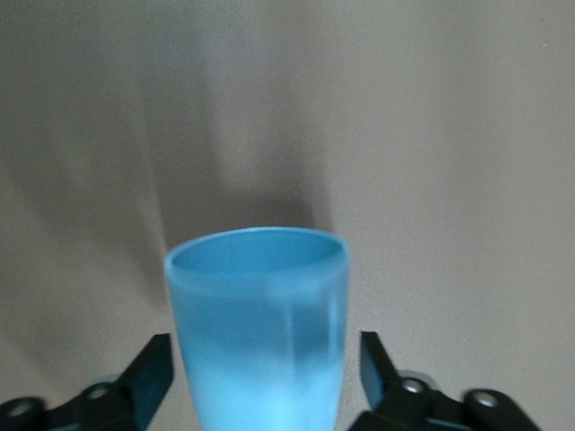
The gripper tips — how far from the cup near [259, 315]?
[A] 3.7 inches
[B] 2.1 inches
B
